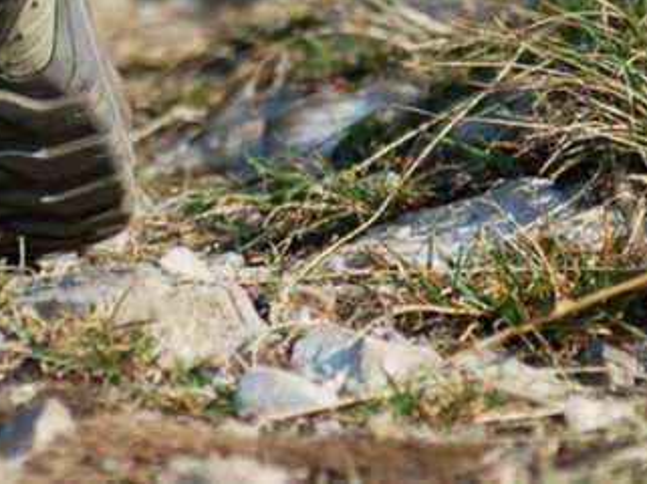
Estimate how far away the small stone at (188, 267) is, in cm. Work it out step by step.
Endpoints: (162, 255), (217, 279)
Real size ≈ 2.2 cm
Size in pixels = sqrt((217 - 162)^2 + (279 - 255)^2) = 60 px
Focal length ≈ 7030 px
Depth = focal length * real size / size in pixels = 7030 * 2.2 / 60 = 257.8 cm
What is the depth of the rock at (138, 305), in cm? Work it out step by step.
Endpoints: (28, 292), (259, 333)
Real size ≈ 8.4 cm
Size in pixels = sqrt((259 - 28)^2 + (333 - 292)^2) = 235 px
Depth = focal length * real size / size in pixels = 7030 * 8.4 / 235 = 251.3 cm
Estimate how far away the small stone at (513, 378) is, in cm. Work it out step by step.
Endpoints: (455, 356), (567, 397)
Real size ≈ 4.2 cm
Size in pixels = sqrt((567 - 455)^2 + (397 - 356)^2) = 119 px
Depth = focal length * real size / size in pixels = 7030 * 4.2 / 119 = 248.1 cm
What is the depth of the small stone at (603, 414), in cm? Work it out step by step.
Endpoints: (561, 414), (636, 414)
Real size ≈ 2.6 cm
Size in pixels = 636 - 561 = 75 px
Depth = focal length * real size / size in pixels = 7030 * 2.6 / 75 = 243.7 cm
